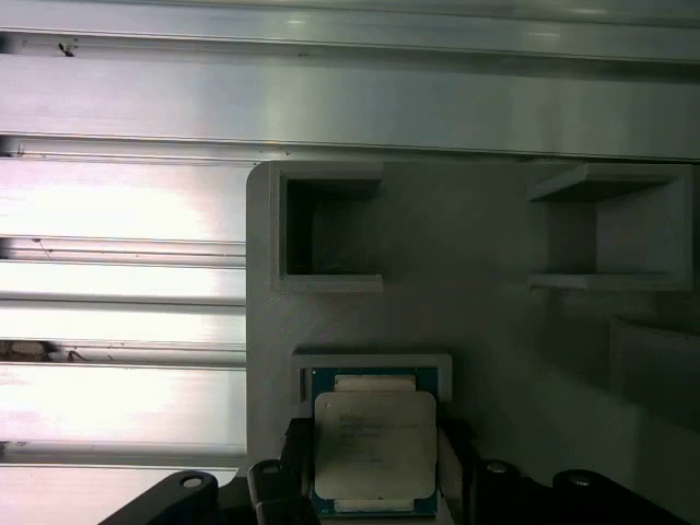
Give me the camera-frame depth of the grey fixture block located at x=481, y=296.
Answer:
0.166 m
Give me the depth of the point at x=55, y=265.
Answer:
0.169 m
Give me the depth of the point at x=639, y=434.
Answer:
0.169 m
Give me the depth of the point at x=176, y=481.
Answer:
0.103 m
